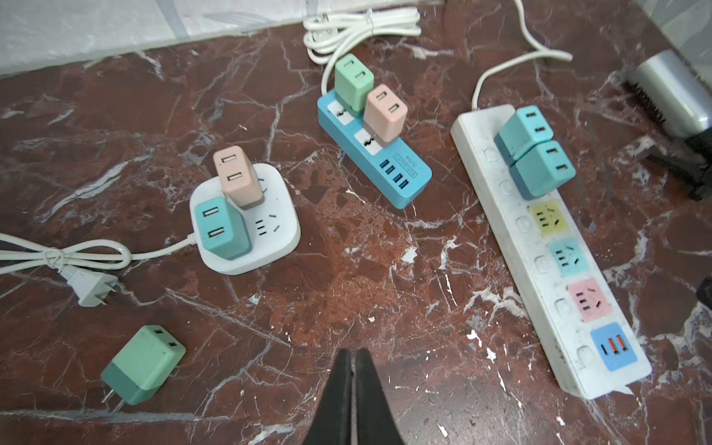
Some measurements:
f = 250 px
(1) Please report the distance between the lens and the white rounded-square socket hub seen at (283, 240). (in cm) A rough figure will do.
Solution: around 25 cm
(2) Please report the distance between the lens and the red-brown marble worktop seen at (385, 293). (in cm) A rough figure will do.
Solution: around 27 cm
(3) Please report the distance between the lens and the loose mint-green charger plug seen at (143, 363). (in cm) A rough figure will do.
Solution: around 22 cm
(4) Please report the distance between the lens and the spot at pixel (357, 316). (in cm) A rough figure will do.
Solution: around 26 cm
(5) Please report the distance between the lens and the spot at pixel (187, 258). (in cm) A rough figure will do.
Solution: around 27 cm
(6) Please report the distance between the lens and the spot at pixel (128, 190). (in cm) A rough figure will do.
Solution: around 29 cm
